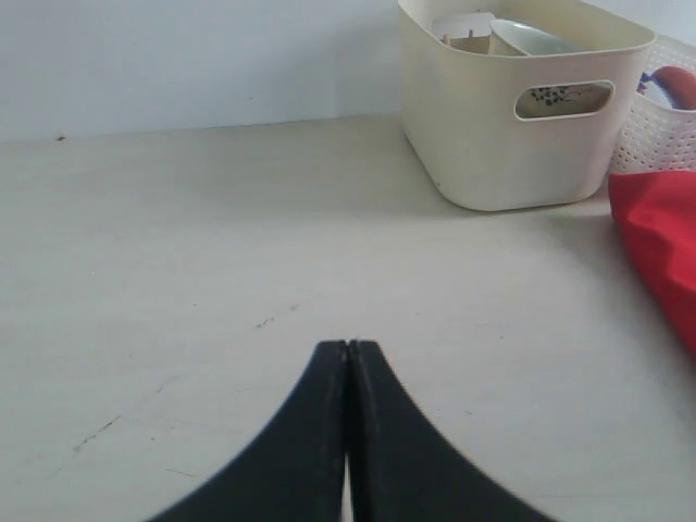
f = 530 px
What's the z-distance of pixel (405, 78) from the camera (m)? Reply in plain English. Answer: 0.569 m or so.
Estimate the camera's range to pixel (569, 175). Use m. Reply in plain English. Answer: Depth: 0.472 m.
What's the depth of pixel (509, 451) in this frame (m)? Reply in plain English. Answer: Estimated at 0.292 m.
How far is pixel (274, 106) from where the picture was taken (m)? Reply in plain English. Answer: Close to 0.665 m.
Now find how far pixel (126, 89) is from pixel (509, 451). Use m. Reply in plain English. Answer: I'd say 0.561 m.
